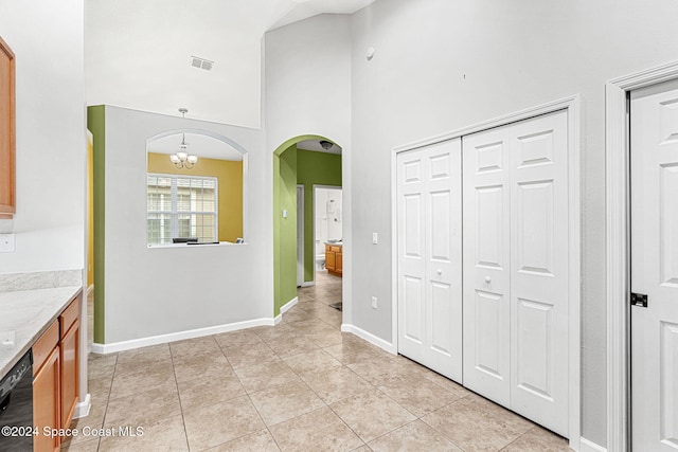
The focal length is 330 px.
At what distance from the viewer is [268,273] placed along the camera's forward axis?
437cm

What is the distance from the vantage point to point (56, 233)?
236 centimetres

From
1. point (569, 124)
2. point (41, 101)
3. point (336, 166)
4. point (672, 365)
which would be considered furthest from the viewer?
point (336, 166)

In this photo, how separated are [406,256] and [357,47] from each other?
254 cm

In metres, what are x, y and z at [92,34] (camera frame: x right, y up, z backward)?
(-2.85, 2.22, -3.82)

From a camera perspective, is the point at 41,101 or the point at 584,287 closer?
the point at 584,287

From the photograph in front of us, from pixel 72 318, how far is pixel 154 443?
944 mm

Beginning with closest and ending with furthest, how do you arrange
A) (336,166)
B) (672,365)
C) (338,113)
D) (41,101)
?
1. (672,365)
2. (41,101)
3. (338,113)
4. (336,166)

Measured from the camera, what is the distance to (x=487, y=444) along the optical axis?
2.03m

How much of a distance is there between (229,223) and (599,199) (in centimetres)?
828

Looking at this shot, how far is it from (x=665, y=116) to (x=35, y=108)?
12.5 feet

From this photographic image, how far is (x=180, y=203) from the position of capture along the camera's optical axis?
27.3 feet

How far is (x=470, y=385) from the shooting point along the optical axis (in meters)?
2.64

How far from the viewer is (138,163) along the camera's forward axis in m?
3.62

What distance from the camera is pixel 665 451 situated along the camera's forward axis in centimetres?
167

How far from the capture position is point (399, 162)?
3318 mm

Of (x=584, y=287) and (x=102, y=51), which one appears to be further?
(x=102, y=51)

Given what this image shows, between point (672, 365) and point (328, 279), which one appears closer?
point (672, 365)

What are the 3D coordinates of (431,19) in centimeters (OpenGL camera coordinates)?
(82, 184, -294)

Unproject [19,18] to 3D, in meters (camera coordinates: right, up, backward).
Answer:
(-2.20, 1.43, -2.27)

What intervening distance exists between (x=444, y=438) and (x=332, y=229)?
8.91 meters

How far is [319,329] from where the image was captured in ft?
13.9

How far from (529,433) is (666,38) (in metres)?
2.34
